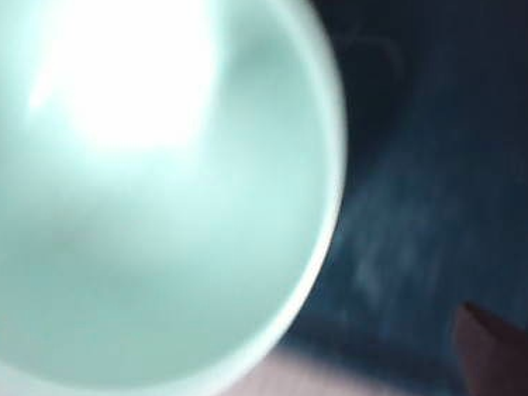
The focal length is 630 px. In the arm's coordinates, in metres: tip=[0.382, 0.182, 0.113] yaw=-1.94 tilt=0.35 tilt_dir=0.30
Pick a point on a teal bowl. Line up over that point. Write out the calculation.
Teal bowl: at (89, 124)
Where the gripper would land: (254, 280)
Offset right in the image ≈ -0.057 m
Offset up in the image ≈ 0.036 m
Image right, in the arm's axes = (cos(yaw), sin(yaw)) = (cos(-1.94), sin(-1.94)) = (-0.361, -0.933)
Image up, in the arm's axes = (-sin(yaw), cos(yaw)) = (0.933, -0.361)
Move = offset right * image right + offset up * image up = -0.057 * (-0.361, -0.933) + 0.036 * (0.933, -0.361) = (0.054, 0.040) m
New position = tip + move = (0.382, 0.182) + (0.054, 0.040) = (0.436, 0.222) m
Distance to move = sqrt(0.054^2 + 0.040^2) = 0.067 m
Lined up before the move (within 0.02 m)? 0.067 >= 0.02, so no
